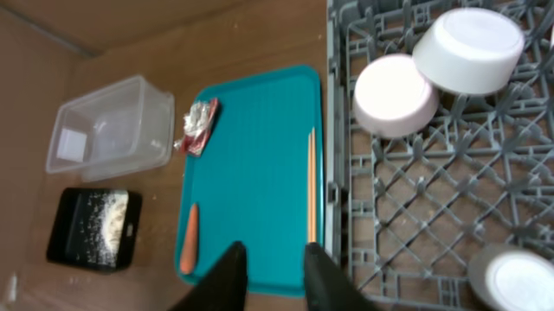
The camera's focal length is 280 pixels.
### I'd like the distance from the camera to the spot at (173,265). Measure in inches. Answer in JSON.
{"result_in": 22.5}

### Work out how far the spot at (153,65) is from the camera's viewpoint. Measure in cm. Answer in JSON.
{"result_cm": 77.7}

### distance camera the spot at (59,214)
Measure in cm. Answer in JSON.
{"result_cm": 73.1}

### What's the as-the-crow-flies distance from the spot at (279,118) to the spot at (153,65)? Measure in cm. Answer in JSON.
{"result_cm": 45.0}

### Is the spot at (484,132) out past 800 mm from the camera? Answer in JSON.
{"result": false}

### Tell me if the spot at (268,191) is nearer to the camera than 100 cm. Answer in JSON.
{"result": true}

